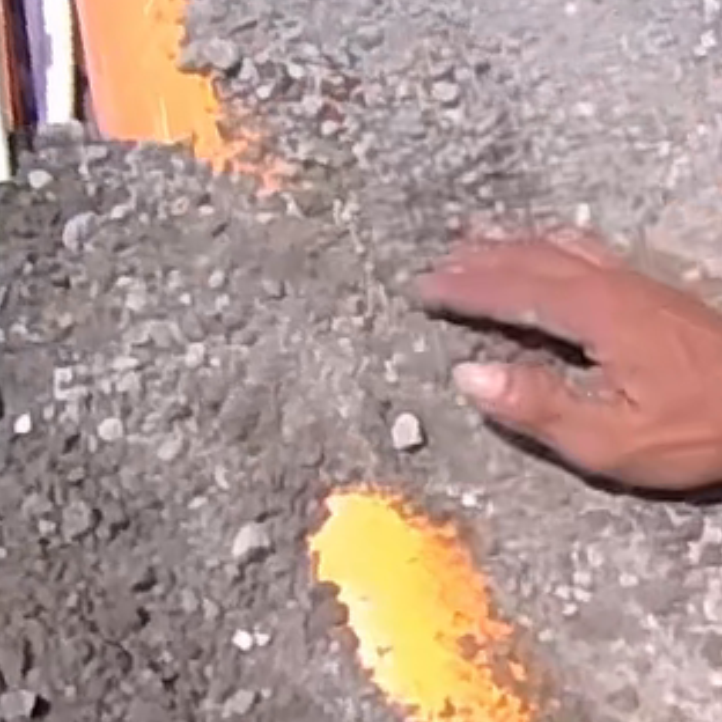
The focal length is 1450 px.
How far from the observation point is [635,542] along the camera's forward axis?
54.4cm

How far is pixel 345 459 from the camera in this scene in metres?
0.575

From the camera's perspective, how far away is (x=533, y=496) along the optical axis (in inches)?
21.86

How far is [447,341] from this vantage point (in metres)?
0.589

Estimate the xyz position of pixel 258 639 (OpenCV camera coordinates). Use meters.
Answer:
(-0.038, 0.102, 0.536)

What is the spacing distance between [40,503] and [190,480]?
0.195ft

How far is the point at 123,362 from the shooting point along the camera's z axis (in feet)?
2.010

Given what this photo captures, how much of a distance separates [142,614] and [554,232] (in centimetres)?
25.1

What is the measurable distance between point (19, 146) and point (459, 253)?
1.019 feet

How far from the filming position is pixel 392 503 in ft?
1.863

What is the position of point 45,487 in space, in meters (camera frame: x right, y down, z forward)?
(-0.126, 0.050, 0.576)

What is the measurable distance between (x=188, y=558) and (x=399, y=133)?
228mm

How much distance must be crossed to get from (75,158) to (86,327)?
15.7 centimetres

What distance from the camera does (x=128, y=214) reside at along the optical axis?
0.683m

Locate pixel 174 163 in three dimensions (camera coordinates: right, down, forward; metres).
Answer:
(-0.092, -0.097, 0.706)

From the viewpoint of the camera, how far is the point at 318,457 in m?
0.574

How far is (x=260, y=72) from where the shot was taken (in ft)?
2.332

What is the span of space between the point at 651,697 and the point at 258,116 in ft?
1.095
